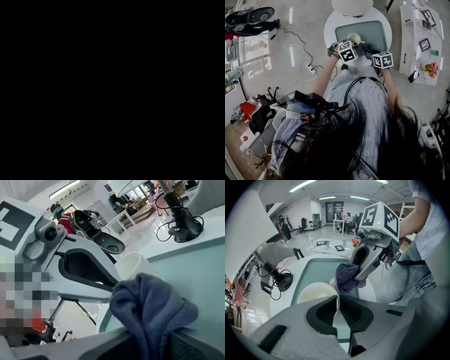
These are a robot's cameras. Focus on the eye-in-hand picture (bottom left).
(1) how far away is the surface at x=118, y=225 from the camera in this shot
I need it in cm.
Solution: 385.7 cm or so.
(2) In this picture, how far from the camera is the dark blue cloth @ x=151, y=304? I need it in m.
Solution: The depth is 0.090 m.
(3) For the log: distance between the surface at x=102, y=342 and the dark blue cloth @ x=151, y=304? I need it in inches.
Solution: ~2.0 in
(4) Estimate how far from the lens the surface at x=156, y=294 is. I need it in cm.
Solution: Its depth is about 9.1 cm.
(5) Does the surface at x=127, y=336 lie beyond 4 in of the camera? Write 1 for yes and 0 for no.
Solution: 0
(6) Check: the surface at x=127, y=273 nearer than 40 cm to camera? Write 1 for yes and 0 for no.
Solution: 1
